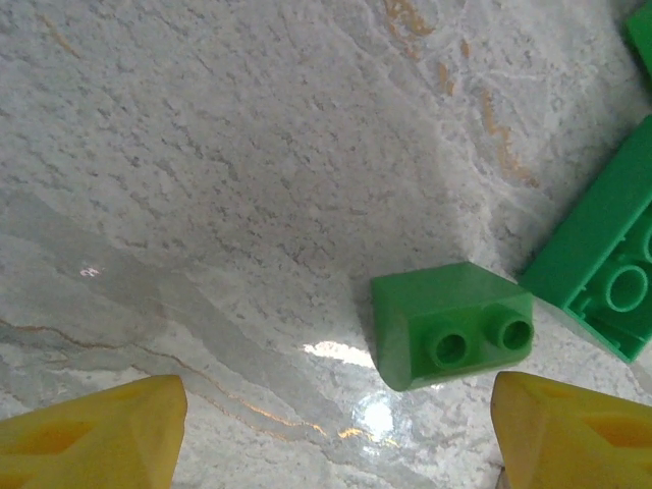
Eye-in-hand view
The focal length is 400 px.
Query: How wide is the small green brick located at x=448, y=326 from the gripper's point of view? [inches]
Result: I'd estimate 1.7 inches.
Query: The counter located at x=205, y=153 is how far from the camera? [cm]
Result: 9.9 centimeters from the camera.
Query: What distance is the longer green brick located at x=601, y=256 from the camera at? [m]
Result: About 0.101 meters.
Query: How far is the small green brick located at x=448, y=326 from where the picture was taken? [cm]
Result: Close to 9.1 centimeters.
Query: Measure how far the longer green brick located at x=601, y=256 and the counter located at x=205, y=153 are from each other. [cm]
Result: They're about 10.4 centimeters apart.
